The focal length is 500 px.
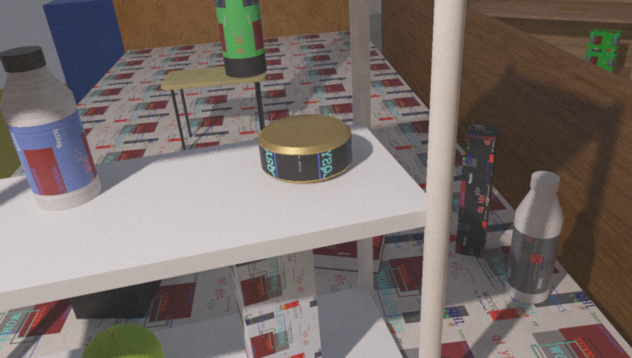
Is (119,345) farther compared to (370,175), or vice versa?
(119,345)

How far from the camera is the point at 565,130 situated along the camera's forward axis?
0.814 meters

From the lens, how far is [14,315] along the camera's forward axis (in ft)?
2.234

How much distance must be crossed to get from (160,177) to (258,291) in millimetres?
139

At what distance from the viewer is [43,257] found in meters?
0.369

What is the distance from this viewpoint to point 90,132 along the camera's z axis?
125.4cm

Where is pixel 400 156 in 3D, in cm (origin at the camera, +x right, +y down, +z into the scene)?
(17.2, -4.6, 102.5)

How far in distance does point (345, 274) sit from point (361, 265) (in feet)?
0.256

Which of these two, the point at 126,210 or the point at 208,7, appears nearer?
the point at 126,210

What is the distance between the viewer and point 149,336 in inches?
20.54

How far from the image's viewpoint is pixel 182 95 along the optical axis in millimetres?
1135

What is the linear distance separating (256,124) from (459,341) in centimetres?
77.7

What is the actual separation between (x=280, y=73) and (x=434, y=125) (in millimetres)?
1289

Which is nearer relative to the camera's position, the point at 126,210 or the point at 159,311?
the point at 126,210

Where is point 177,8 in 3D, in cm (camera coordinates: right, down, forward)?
(-53.9, -66.0, 195.7)

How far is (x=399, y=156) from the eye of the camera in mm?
1025

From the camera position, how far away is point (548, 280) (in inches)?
24.53
